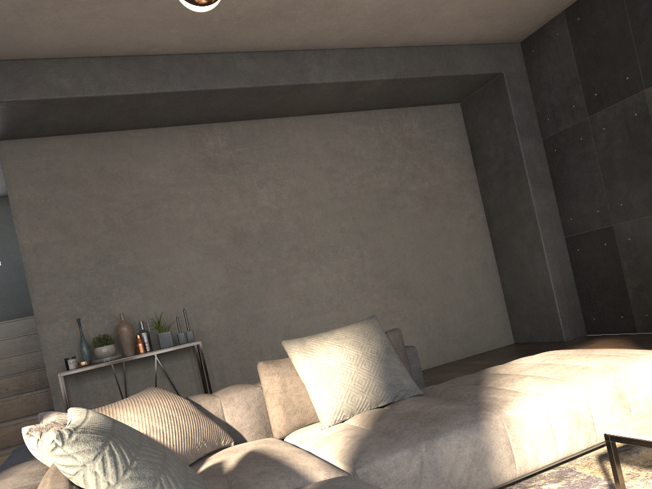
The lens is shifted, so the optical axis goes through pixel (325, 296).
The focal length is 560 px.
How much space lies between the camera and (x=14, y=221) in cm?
454

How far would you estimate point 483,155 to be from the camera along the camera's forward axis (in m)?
6.12

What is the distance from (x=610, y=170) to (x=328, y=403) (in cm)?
398

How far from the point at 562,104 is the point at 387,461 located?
469 centimetres

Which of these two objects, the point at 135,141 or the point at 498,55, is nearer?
the point at 135,141

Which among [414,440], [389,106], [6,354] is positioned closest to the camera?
[414,440]

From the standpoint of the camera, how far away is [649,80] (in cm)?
459

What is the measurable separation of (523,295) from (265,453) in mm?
4497

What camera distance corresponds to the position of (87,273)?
15.4 feet

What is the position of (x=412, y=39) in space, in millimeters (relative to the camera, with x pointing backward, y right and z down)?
(-5100, 788, -2324)

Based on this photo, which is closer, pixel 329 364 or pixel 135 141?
pixel 329 364

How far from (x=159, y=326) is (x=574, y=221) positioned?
407cm

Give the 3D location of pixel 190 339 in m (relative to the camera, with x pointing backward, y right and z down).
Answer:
(-4.71, -1.14, 0.37)

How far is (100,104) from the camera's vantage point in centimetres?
431

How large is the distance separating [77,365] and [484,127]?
15.2 feet

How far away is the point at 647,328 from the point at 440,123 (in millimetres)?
2954

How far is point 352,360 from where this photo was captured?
8.56ft

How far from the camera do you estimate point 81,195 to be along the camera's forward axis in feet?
15.6

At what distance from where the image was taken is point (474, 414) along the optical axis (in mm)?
2182

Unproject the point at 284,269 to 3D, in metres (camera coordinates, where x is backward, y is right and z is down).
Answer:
(-5.35, -0.40, -0.25)

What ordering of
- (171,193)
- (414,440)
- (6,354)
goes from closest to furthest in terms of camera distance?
(414,440) → (171,193) → (6,354)

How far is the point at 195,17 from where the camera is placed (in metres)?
3.95
